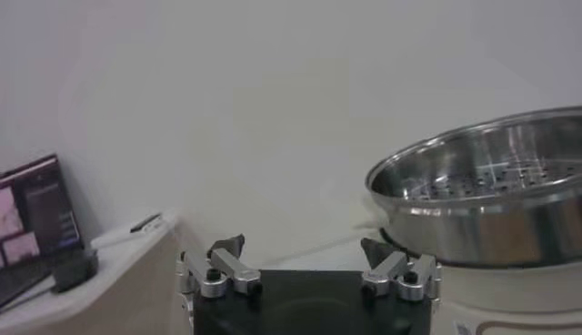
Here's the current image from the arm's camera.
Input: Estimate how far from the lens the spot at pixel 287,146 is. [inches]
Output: 28.1 inches
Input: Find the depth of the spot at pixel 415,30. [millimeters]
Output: 621 millimeters
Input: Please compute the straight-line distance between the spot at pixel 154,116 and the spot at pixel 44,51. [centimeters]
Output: 30.7 centimeters
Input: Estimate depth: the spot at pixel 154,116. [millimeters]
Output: 728 millimeters
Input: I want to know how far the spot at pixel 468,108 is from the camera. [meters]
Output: 0.645 meters
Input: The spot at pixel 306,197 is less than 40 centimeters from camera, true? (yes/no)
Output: no
